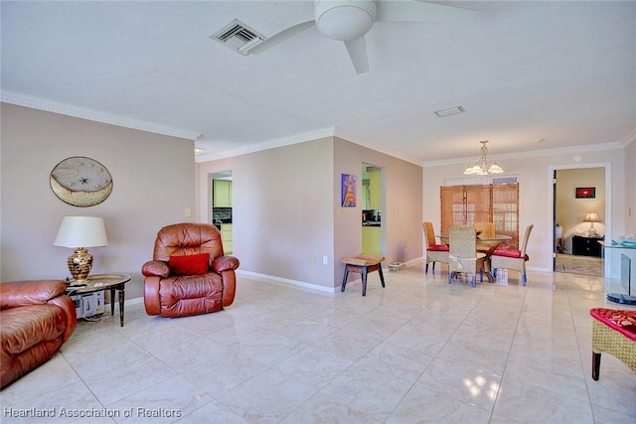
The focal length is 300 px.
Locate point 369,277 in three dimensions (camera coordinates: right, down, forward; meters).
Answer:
(0.91, 1.17, 5.43)

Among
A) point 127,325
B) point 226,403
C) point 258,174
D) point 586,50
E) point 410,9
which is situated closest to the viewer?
point 410,9

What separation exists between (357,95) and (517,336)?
283 cm

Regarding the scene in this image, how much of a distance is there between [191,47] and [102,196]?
96.1 inches

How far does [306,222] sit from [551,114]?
137 inches

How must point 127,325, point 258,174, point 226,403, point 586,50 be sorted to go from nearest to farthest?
1. point 226,403
2. point 586,50
3. point 127,325
4. point 258,174

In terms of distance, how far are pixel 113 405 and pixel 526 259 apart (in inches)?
217

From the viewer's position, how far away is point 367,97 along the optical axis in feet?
10.6

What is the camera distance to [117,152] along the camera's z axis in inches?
150

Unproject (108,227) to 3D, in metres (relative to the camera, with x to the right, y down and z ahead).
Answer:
(-2.56, 0.19, 3.72)

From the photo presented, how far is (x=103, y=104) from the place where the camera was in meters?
3.37

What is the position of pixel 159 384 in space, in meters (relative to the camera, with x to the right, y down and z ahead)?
(-1.09, 1.19, 2.10)

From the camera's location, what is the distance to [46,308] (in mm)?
2406

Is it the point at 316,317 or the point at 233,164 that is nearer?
the point at 316,317

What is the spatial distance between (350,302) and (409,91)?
103 inches

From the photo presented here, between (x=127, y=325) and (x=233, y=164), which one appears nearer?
(x=127, y=325)

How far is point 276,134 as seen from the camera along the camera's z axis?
4727 mm

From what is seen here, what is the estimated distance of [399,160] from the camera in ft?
20.6

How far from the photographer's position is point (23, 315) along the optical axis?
2.25m

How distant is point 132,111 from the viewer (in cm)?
360

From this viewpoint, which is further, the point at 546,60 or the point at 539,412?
the point at 546,60

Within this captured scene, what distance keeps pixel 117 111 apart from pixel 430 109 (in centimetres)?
370

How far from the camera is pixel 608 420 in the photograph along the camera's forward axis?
174 centimetres
